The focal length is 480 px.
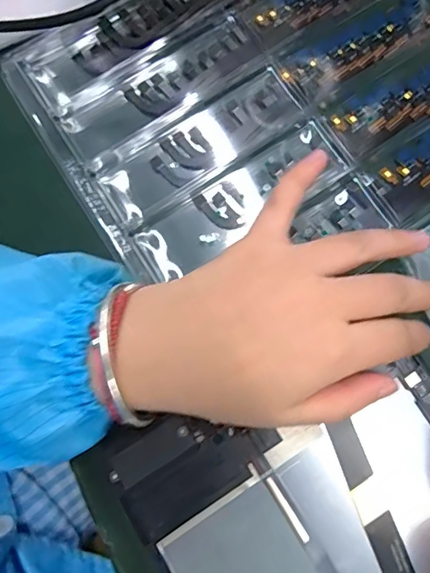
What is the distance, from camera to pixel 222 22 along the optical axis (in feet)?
0.920

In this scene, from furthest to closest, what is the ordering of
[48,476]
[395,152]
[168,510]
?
[48,476], [395,152], [168,510]

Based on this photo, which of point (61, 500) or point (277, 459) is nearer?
point (277, 459)

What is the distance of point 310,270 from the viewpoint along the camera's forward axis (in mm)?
201

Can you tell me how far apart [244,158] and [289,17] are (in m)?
0.101

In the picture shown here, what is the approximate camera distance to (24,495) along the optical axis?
42.3 cm

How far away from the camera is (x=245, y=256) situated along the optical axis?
20.9 centimetres

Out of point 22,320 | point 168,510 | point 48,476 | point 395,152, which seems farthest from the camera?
point 48,476

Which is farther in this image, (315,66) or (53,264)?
(315,66)

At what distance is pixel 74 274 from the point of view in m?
0.219

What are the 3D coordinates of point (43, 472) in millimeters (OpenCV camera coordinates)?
(-143, 156, 439)

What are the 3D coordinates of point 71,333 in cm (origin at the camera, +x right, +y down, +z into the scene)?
(-5.7, 1.8, 20.3)

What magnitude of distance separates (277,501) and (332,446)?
0.034m

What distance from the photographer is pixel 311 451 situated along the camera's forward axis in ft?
0.744

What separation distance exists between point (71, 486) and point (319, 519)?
293 mm

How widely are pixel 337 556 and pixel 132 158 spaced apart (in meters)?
0.228

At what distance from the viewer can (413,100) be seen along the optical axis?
271 millimetres

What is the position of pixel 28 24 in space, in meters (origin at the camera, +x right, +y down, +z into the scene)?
(-0.108, -0.154, 0.282)

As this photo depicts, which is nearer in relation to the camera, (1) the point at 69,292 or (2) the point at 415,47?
(1) the point at 69,292

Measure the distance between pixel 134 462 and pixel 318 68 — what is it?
0.776ft

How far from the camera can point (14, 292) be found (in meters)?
0.202

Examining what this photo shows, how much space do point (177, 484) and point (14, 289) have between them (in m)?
0.111

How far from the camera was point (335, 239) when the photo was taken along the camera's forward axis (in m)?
0.210
